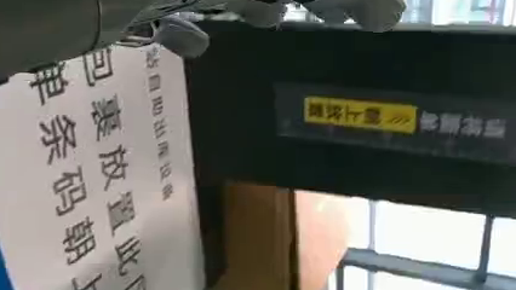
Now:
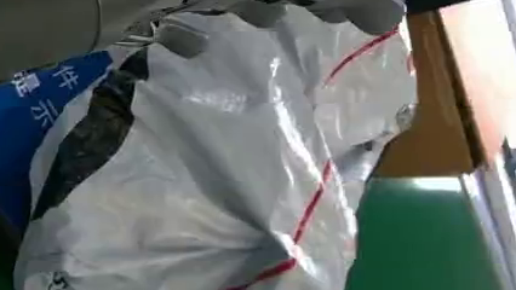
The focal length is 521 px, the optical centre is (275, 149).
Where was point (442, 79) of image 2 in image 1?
[284, 232]
